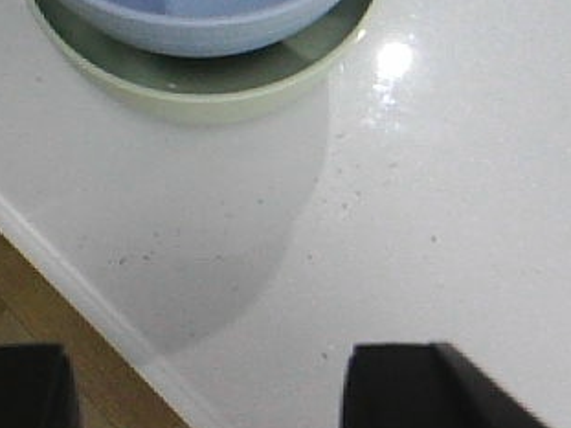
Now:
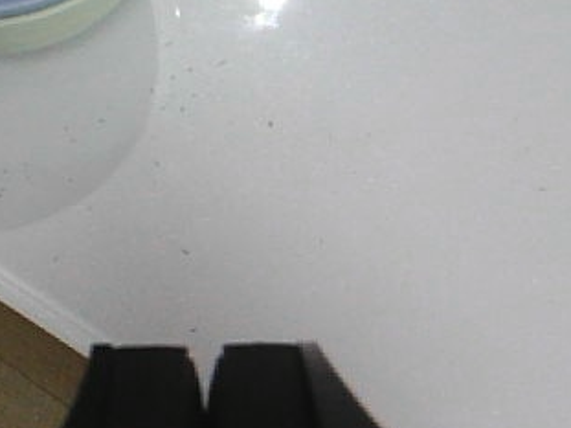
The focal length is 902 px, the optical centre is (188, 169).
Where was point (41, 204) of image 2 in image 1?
[187, 275]
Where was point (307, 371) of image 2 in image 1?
on the gripper
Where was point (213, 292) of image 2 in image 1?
hidden
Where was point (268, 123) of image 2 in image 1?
[433, 237]
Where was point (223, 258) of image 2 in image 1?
hidden
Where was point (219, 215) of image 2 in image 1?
[367, 324]
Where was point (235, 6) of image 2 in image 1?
[417, 108]
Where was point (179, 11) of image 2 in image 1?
[357, 103]
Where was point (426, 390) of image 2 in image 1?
out of view
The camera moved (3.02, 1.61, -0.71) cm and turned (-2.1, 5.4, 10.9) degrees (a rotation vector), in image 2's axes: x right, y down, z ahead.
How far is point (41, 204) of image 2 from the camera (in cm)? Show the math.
Match in image 1: (187, 275)
Lens distortion: small
Corrected for the turn = (187, 275) rotated by (2.1, -5.4, -10.9) degrees = (119, 248)
Shift in x = 119 - 41 = 78 px
Pixels from centre = 119 - 188 = -69 px
Depth = (focal length · move right - pixels from centre · move ahead) / shift = (902 · 3.02 - (-69) · (-0.71)) / 78 = (2724.04 - 48.99) / 78 = 2675.05 / 78 = 34.3 cm
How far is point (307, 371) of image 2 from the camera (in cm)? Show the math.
Match in image 1: it moves with the camera, so can't triangulate
Estimated depth ≈ 10.6 cm
